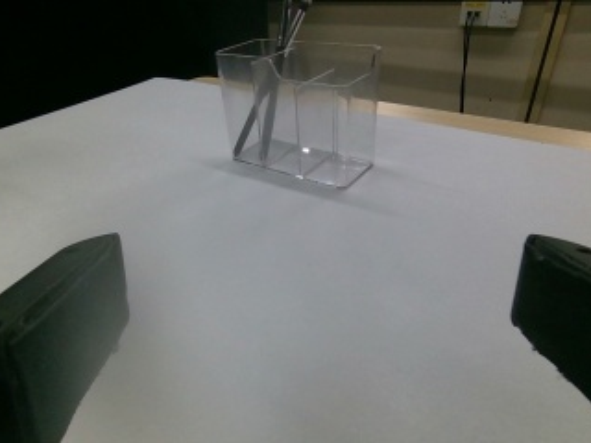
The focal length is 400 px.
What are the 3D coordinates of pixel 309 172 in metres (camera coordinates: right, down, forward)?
(0.012, -0.041, 0.340)

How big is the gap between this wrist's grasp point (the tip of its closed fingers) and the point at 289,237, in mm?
168

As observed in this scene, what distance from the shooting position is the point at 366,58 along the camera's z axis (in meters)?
0.315

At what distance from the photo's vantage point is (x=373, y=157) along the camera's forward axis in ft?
1.173

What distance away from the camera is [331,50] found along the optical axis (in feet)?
1.092

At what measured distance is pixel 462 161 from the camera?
1.168 feet

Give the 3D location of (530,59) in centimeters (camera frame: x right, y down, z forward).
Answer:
(73.4, -50.5, 126.5)

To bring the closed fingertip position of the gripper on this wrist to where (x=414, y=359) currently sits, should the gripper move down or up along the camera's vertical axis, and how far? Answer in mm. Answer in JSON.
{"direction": "down", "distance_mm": 60}

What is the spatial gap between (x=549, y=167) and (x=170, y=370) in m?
0.332

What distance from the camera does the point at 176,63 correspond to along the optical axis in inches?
46.47

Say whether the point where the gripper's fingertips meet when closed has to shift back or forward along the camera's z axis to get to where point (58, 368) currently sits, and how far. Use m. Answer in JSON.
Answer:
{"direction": "back", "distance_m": 0.049}

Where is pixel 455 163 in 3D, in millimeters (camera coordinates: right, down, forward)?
(140, -51, 355)

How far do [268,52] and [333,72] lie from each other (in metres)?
0.070

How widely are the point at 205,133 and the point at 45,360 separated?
415 millimetres

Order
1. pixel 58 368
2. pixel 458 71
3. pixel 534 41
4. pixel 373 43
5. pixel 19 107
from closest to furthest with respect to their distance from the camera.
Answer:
1. pixel 58 368
2. pixel 19 107
3. pixel 534 41
4. pixel 458 71
5. pixel 373 43

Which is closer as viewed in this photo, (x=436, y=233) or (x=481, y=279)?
(x=481, y=279)

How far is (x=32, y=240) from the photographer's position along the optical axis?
29.6 cm

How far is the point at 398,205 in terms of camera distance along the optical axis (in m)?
0.306

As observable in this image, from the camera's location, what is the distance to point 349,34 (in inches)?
60.10

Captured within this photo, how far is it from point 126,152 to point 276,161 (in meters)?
0.179

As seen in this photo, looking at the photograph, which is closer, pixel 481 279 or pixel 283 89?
pixel 481 279

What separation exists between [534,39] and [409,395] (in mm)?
1405

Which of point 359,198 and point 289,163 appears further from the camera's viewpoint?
point 289,163

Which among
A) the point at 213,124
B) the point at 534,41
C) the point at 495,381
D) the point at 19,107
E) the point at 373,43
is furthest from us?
the point at 373,43

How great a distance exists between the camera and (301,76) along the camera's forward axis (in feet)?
1.163

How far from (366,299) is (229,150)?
241 millimetres

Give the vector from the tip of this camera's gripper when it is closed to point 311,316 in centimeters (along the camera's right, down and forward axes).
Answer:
(0.4, 4.6, 10.7)
